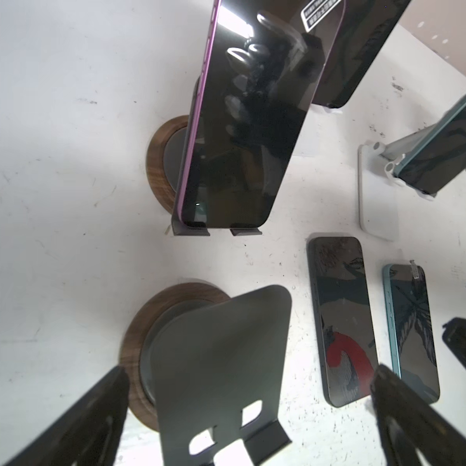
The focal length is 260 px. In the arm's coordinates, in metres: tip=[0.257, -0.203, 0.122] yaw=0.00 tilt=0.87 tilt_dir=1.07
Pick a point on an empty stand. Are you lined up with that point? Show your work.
Empty stand: at (219, 362)
Where the gripper would land if lowered straight down: (221, 363)
Gap right in the image ≈ -0.001 m
Gap up in the image ≈ -0.001 m
Image right, in the arm's axes = (cos(yaw), sin(yaw)) = (cos(0.00), sin(0.00)) = (1.000, 0.000)
Image up, in the arm's axes = (-sin(yaw), cos(yaw)) = (0.000, 1.000)
Move = gap right · image right + gap up · image up = -0.001 · (1.000, 0.000) + (-0.001) · (0.000, 1.000) = (-0.001, -0.001) m
Goal = tip + move = (0.257, -0.203) + (-0.001, -0.001) = (0.256, -0.204) m
Distance to move = √((-0.001)² + (-0.001)²) = 0.001 m
Lined up (within 0.02 m)? 0.001 < 0.02, so yes
